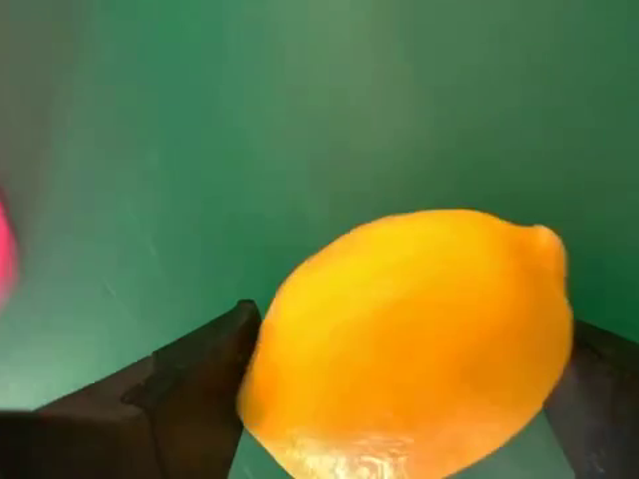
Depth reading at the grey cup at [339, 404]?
No grey cup in this image.
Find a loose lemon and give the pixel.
[412, 338]
